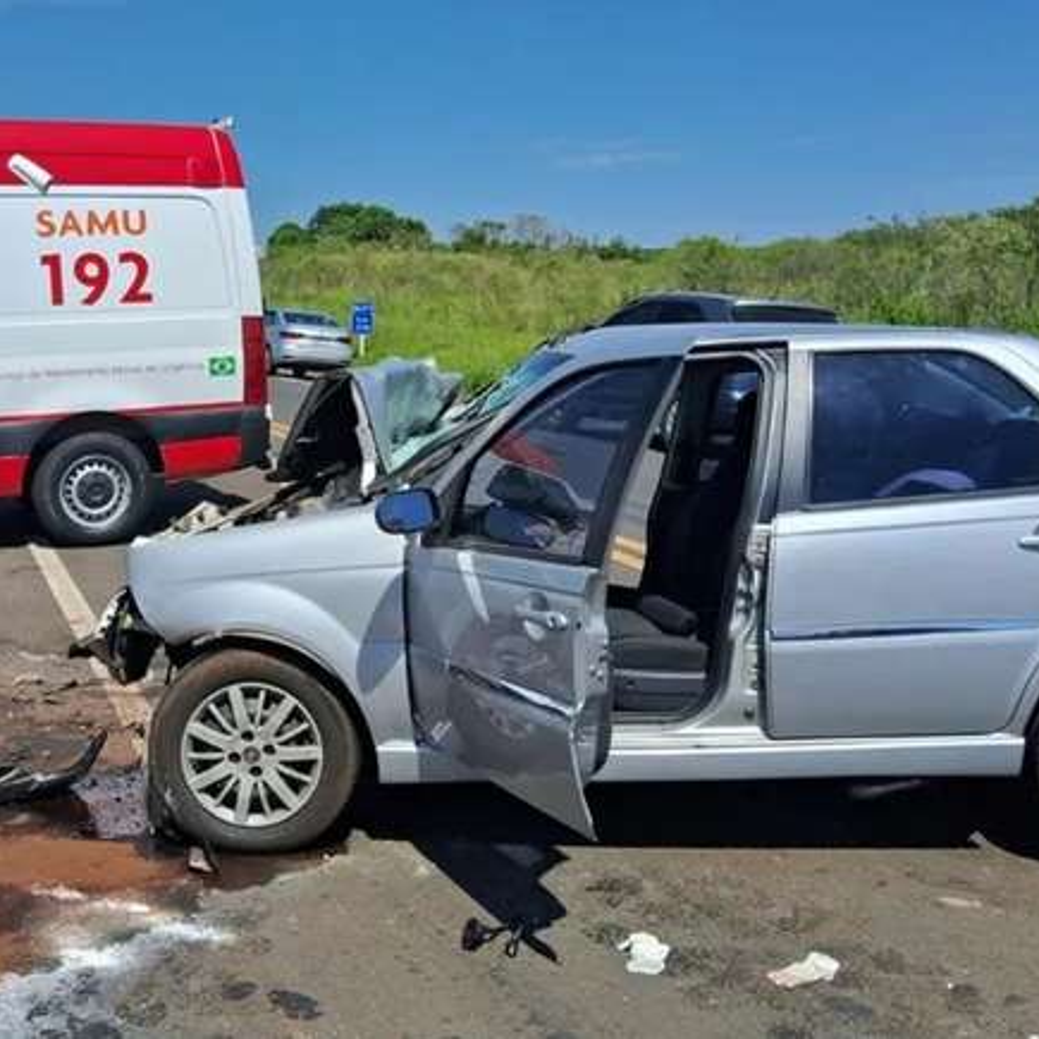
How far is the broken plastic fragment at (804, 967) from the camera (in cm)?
395.1
